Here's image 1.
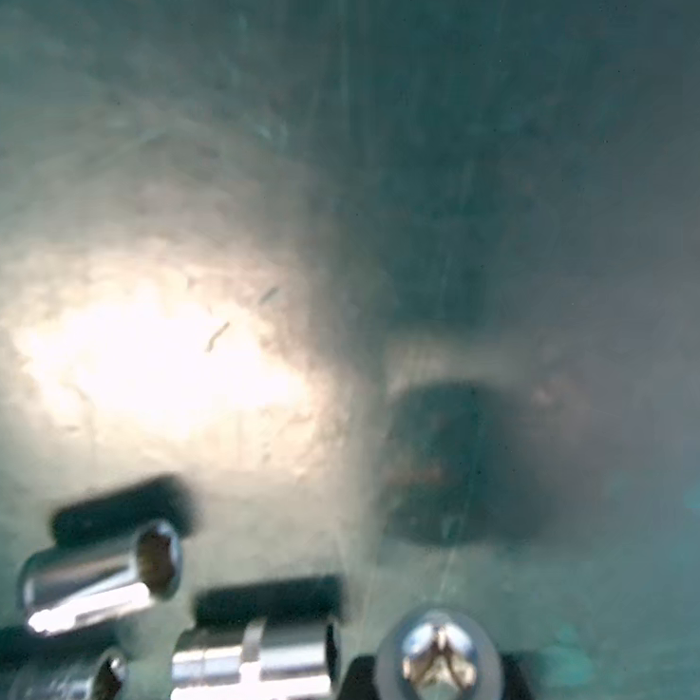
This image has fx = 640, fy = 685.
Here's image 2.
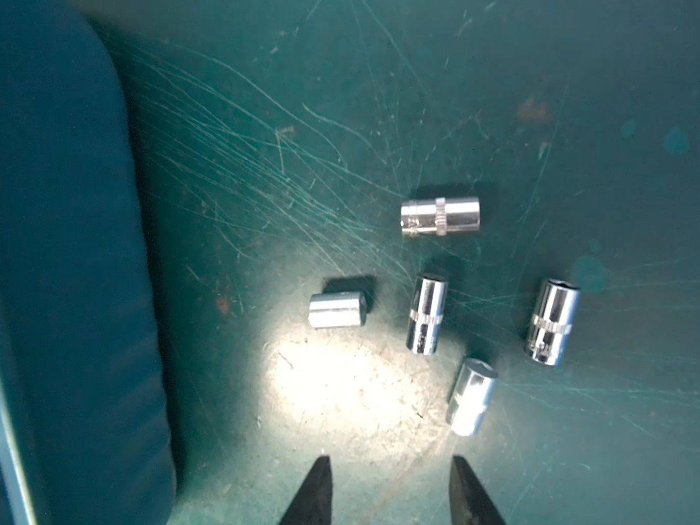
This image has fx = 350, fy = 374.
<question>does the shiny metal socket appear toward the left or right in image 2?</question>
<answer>right</answer>
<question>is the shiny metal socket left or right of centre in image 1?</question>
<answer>left</answer>
